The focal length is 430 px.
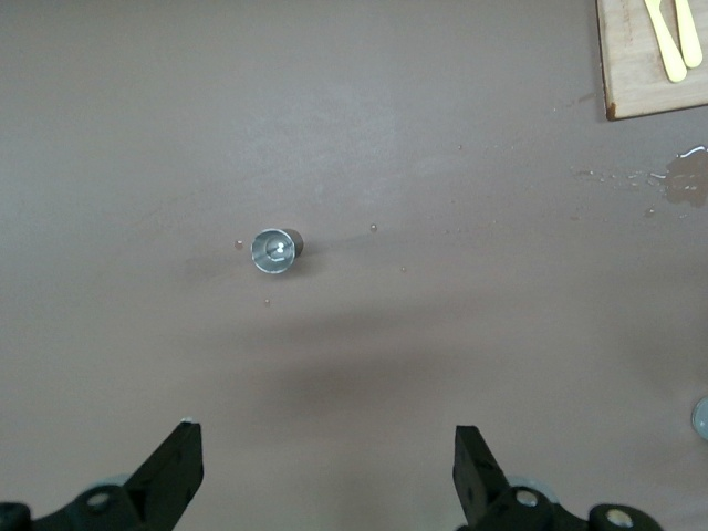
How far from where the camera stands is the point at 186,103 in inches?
21.66

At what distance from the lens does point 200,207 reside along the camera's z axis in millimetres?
569

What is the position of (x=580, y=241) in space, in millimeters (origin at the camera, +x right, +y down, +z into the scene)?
(306, -39, 586)

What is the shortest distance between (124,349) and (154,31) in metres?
0.421

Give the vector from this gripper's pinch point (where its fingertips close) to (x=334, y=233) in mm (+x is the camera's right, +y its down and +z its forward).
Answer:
(-21, -111, 414)

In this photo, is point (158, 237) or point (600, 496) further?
point (600, 496)

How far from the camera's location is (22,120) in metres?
0.548

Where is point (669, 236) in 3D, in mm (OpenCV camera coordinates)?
(432, -47, 587)

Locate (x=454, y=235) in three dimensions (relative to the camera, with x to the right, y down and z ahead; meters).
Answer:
(0.131, -0.048, 0.581)

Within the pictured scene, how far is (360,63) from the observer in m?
0.548

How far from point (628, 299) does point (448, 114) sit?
361mm

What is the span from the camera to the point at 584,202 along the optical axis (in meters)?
0.579

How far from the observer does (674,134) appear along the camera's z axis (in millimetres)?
568

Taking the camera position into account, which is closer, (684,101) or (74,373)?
(684,101)

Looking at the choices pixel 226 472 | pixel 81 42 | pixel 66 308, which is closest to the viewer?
pixel 81 42

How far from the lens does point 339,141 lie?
561 millimetres

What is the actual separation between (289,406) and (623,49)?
0.645 meters

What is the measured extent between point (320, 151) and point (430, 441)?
1.440 feet

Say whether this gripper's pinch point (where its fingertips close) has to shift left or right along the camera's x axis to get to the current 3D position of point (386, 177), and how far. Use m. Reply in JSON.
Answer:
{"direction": "right", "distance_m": 0.049}

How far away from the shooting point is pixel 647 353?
0.610m

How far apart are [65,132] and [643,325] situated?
0.828 metres

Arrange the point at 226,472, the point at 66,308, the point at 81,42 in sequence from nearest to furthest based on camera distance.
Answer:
the point at 81,42, the point at 66,308, the point at 226,472

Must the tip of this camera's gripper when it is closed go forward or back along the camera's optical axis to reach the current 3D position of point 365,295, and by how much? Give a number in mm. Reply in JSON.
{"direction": "forward", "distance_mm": 426}

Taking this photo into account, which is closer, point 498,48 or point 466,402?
point 498,48

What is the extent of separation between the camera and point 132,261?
1.890ft

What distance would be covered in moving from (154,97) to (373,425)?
0.533 m

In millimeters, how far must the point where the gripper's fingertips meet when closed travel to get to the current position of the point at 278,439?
498
